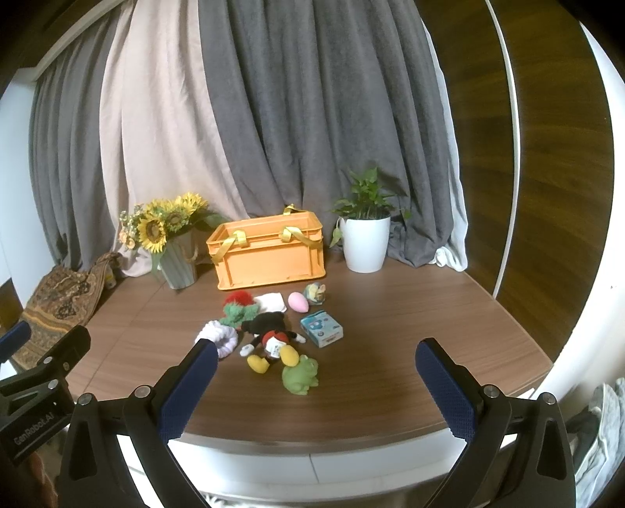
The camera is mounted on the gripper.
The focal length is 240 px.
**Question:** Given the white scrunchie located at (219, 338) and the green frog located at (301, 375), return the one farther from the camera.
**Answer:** the white scrunchie

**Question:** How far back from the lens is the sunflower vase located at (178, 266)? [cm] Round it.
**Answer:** about 61 centimetres

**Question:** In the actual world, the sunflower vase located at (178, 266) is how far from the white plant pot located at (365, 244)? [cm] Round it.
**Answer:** about 52 centimetres

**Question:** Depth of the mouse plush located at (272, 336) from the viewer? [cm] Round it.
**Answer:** about 37 centimetres

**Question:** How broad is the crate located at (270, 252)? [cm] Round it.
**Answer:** about 28 centimetres

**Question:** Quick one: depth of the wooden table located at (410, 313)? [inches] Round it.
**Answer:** about 19 inches

